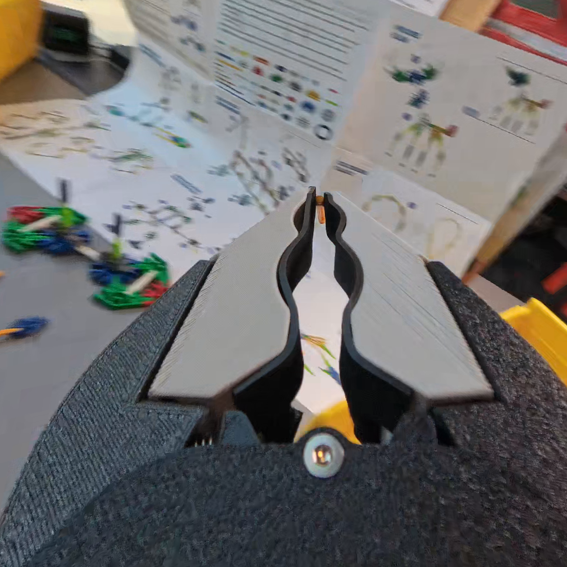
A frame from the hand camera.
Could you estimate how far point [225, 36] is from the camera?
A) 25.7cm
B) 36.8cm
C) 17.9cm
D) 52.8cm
B
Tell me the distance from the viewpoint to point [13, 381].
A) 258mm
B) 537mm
A
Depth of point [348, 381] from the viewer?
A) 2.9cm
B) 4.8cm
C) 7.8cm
C
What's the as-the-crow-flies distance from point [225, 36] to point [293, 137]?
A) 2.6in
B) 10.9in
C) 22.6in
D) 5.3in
D
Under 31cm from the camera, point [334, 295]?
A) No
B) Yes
A
